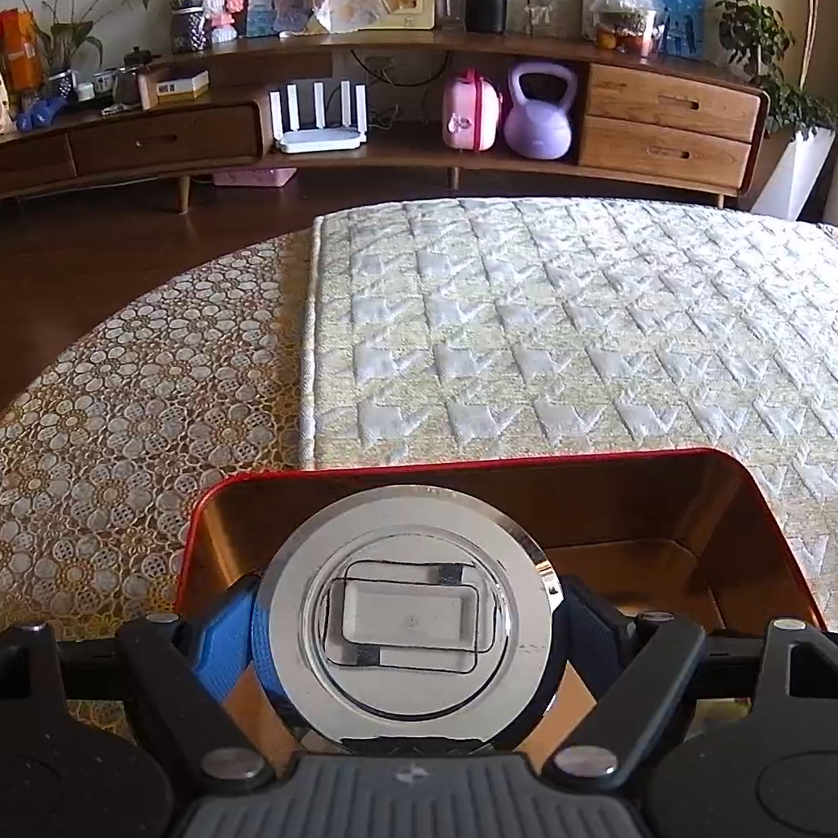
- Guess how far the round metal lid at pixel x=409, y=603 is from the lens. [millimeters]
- The round metal lid at pixel x=409, y=603 sits about 128 mm away.
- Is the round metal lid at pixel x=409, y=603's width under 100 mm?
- yes
